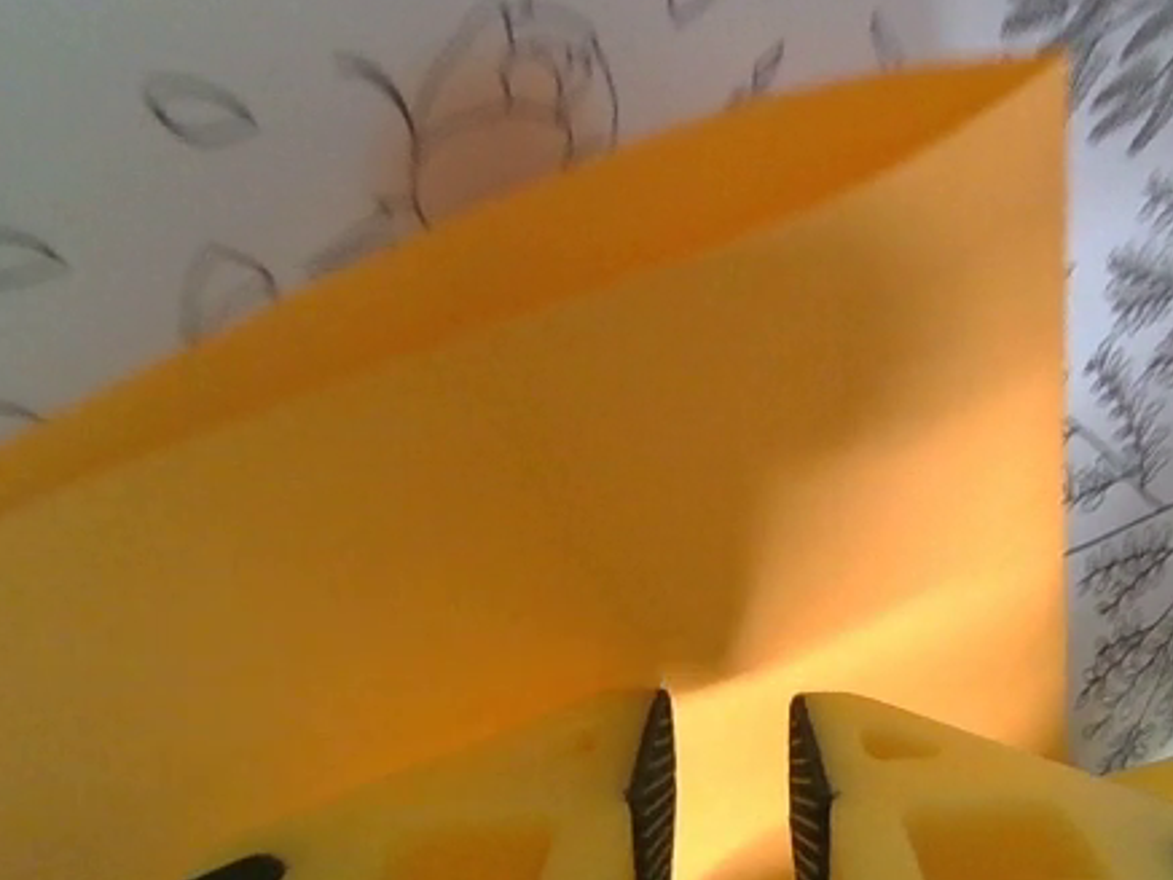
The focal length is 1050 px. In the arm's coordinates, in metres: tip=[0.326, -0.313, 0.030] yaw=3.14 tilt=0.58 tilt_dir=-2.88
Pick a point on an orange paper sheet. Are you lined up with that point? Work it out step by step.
Orange paper sheet: at (693, 419)
Spot straight below the gripper: (672, 679)
Offset right in the picture ≈ 0.002 m
Offset up in the picture ≈ 0.027 m
Picture right, in the arm's axes = (cos(yaw), sin(yaw)) = (cos(3.14), sin(3.14)) = (-1.000, 0.002)
Picture up, in the arm's axes = (-sin(yaw), cos(yaw)) = (-0.002, -1.000)
Move = offset right × picture right + offset up × picture up = 0.002 × (-1.000, 0.002) + 0.027 × (-0.002, -1.000) = (-0.002, -0.027) m
Goal = tip + move = (0.326, -0.313) + (-0.002, -0.027) = (0.324, -0.340) m
Length of the move = √((-0.002)² + (-0.027)²) = 0.027 m
Lined up (within 0.02 m)? 0.027 ≥ 0.02, so no
